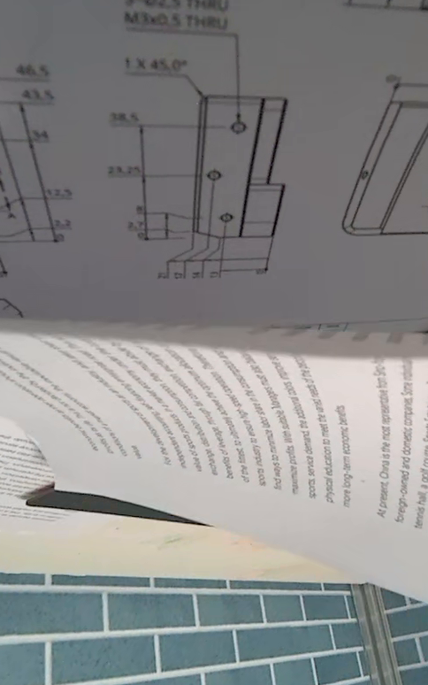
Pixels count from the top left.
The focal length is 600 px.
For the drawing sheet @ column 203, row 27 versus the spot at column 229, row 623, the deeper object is the spot at column 229, row 623.
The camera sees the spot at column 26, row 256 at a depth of 16.9 cm.
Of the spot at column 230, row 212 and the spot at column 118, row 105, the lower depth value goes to the spot at column 118, row 105.
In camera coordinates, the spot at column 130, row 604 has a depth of 61.6 cm.
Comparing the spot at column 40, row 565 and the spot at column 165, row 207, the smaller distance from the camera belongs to the spot at column 165, row 207.
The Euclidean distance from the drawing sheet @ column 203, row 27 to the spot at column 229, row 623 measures 71.6 cm.
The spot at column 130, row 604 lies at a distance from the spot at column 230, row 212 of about 55.3 cm.
